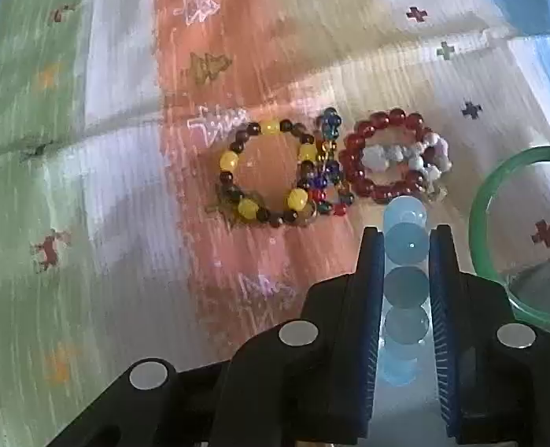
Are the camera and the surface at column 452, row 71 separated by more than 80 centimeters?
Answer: nope
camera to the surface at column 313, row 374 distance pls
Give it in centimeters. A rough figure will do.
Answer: Its depth is about 8 centimeters.
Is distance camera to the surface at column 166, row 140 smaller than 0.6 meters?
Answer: yep
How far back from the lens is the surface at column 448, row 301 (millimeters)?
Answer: About 85 millimeters from the camera.
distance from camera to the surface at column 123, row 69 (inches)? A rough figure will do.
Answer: Somewhere near 15 inches.
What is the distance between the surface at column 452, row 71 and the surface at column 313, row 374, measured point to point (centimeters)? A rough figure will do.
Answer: Around 34 centimeters, point to point.
